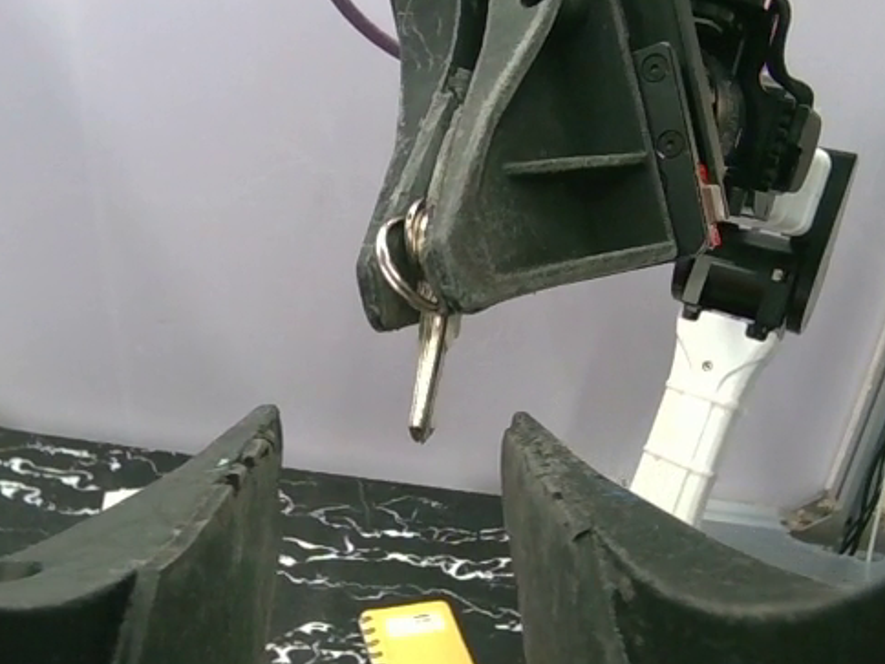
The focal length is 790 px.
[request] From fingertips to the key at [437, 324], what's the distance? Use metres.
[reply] 0.022 m in a straight line.
